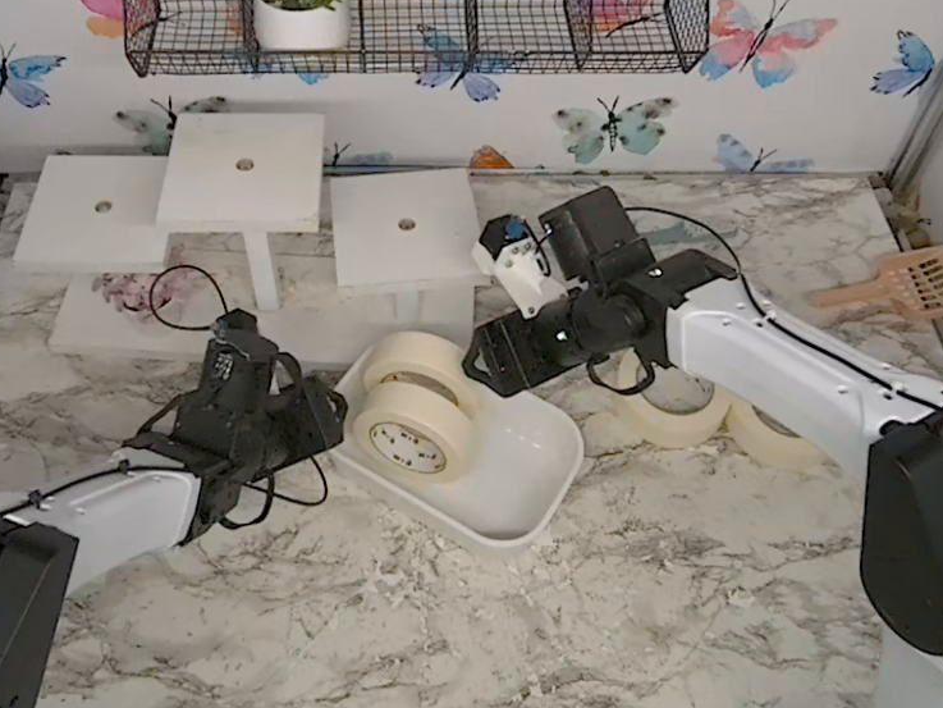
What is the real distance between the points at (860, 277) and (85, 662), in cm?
93.4
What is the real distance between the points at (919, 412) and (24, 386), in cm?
86.4
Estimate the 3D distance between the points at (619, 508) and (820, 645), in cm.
20.9
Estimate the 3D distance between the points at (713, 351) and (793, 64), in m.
0.65
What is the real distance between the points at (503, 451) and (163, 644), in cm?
37.2
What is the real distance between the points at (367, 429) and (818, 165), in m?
0.73
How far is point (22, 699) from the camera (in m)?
0.48
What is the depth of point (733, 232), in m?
1.18
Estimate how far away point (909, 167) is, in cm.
122.6
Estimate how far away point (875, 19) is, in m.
1.09
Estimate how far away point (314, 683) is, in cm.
85.0
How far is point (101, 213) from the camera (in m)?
0.99
